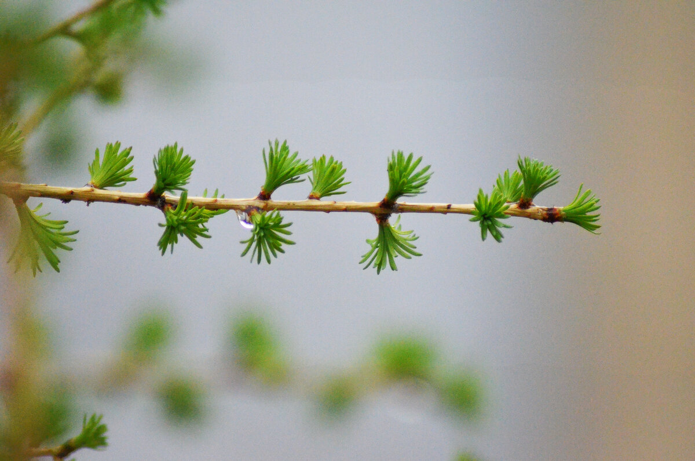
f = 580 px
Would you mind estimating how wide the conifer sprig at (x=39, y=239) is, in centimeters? That'd be about 1.5 cm.
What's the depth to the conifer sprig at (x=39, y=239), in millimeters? That's 119 mm.
